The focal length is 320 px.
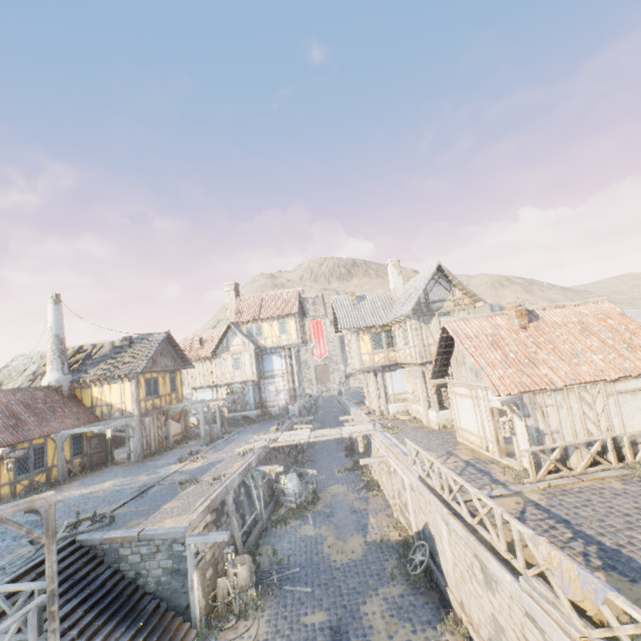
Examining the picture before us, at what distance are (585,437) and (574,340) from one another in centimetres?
386

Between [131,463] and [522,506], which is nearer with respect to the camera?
[522,506]

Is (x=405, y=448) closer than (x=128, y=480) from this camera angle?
Yes

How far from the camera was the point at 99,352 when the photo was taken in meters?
24.5

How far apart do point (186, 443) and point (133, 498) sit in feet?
34.9

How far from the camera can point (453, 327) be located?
45.8ft

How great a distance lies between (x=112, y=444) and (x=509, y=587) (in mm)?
23935

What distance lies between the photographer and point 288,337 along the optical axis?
32.2m

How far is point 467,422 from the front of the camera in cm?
1532

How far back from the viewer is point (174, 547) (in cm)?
1091

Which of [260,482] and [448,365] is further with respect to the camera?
[260,482]

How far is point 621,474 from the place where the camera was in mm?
10406

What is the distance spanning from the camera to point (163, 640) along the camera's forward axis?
9.76 m

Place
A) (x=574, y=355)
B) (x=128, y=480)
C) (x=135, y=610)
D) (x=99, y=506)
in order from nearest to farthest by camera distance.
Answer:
1. (x=135, y=610)
2. (x=574, y=355)
3. (x=99, y=506)
4. (x=128, y=480)

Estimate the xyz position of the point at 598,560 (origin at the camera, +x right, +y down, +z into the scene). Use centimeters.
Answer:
(592, 511, 683)

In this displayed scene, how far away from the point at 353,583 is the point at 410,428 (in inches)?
391

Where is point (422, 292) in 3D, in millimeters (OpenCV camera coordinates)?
(6443, -1746, 20312)

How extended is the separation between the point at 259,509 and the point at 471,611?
10987mm

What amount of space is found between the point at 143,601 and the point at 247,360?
72.5ft

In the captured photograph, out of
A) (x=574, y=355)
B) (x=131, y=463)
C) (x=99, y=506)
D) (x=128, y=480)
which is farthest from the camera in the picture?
(x=131, y=463)

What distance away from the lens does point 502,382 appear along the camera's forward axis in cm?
1152

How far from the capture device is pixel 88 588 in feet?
33.1

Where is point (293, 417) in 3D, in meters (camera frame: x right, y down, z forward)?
(-2.51, 9.14, 30.31)
